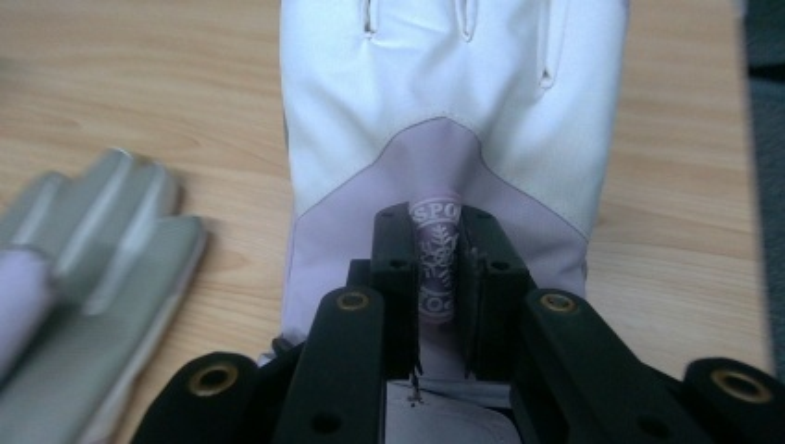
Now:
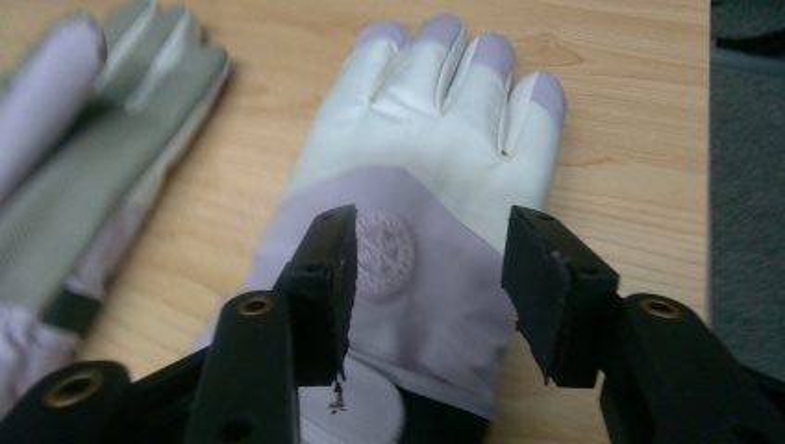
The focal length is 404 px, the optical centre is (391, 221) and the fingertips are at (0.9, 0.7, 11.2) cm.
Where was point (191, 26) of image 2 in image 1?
[166, 188]
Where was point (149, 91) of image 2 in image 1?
[114, 283]
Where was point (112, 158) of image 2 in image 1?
[68, 386]
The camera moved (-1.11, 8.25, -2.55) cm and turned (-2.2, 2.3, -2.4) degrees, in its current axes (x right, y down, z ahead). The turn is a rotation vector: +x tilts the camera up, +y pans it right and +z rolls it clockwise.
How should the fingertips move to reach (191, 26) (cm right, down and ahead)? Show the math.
In image 1: (166, 188)
Lens distortion: small
Without the rotation = (166, 188) rotated by (2.2, -2.3, 2.4) degrees = (145, 161)
Parallax in y = 161 - 26 = 135 px
Pixels from centre = 161 - 221 = -60 px
Depth = (focal length · move down - pixels from centre · move ahead) / parallax = (404 · 8.25 - (-60) · (-2.55)) / 135 = (3333 - 153) / 135 = 3180 / 135 = 23.6 cm
Right of the camera ≈ -11.8 cm
Down from the camera ≈ -11.5 cm
Offset = (right, down, depth) - fingertips = (-11.8, -11.5, 23.6) - (0.9, 0.7, 11.2) = (-12.7, -12.2, 12.4) cm
Would closing now pinch that exact spot? no
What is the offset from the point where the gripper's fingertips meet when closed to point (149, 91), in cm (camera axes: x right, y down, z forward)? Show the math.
In image 1: (114, 283)
Lens distortion: small
Without the rotation = (114, 283) rotated by (2.2, -2.3, 2.4) degrees = (89, 257)
Parallax in y = 257 - 91 = 166 px
Pixels from centre = 257 - 221 = 36 px
Depth = (focal length · move down - pixels from centre · move ahead) / parallax = (404 · 8.25 - 36 · (-2.55)) / 166 = (3333 - (-91.8)) / 166 = 3424.8 / 166 = 20.6 cm
Right of the camera ≈ -12.5 cm
Down from the camera ≈ -6.7 cm
Offset = (right, down, depth) - fingertips = (-12.5, -6.7, 20.6) - (0.9, 0.7, 11.2) = (-13.4, -7.4, 9.4) cm
Would closing now pinch that exact spot? no
